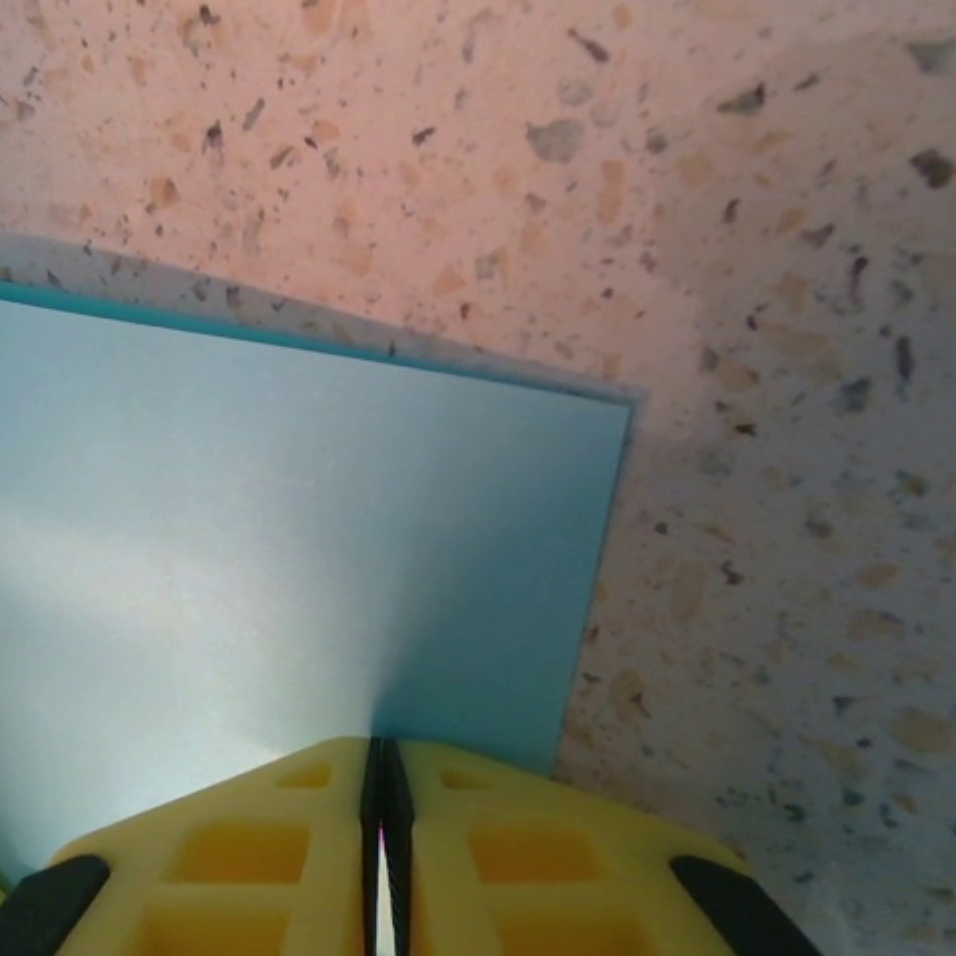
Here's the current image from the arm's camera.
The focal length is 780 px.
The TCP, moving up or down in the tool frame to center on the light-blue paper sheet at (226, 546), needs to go 2.4 centimeters up.
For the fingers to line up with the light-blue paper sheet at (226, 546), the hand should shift 1.9 centimeters left.
